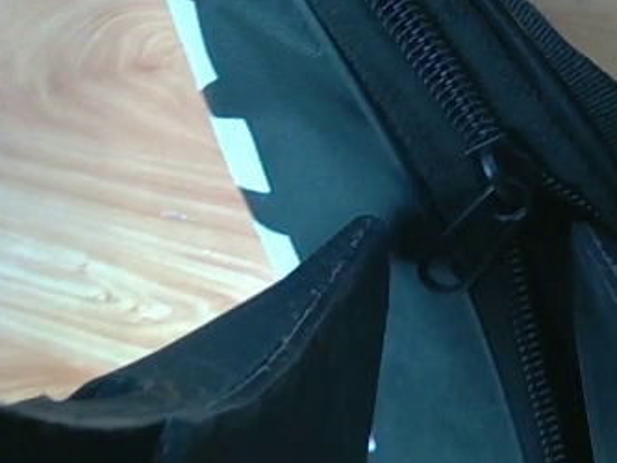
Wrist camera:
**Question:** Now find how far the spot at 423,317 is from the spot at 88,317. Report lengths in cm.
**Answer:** About 22.3 cm.

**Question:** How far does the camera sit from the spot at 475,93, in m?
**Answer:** About 0.135 m from the camera.

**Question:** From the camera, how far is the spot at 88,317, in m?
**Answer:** 0.350 m.

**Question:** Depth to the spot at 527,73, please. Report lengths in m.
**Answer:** Maybe 0.135 m.

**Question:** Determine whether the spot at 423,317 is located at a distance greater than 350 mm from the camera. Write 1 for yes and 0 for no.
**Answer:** 0

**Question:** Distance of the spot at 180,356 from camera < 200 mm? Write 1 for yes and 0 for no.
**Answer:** 1

